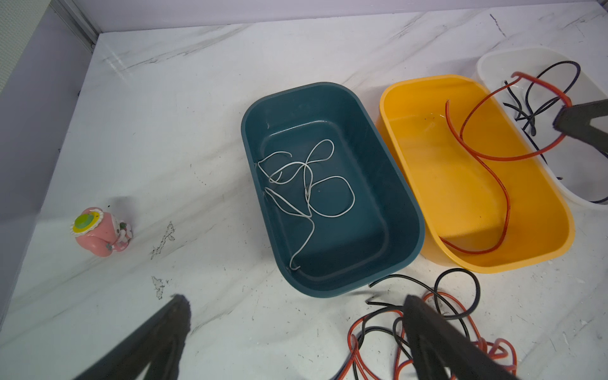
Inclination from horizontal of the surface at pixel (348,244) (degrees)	1°
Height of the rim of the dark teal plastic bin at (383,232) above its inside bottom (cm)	6.2 cm
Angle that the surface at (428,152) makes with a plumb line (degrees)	88°
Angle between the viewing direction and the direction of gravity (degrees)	22°
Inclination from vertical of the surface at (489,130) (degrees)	5°
